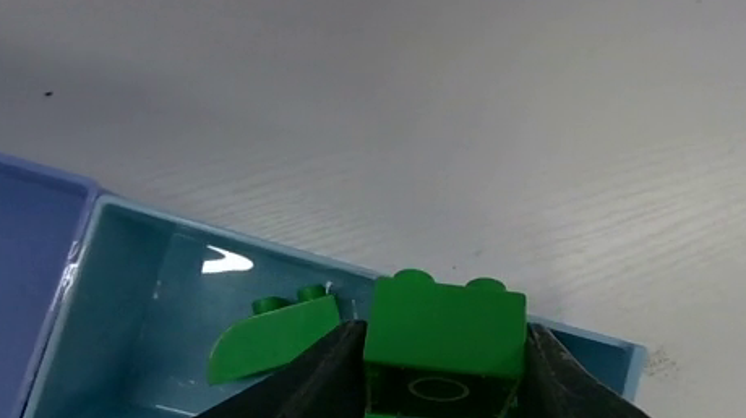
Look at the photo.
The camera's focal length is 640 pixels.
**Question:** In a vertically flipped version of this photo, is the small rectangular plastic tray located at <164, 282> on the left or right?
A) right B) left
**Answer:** B) left

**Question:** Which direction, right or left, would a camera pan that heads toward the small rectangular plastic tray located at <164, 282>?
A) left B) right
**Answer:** A) left

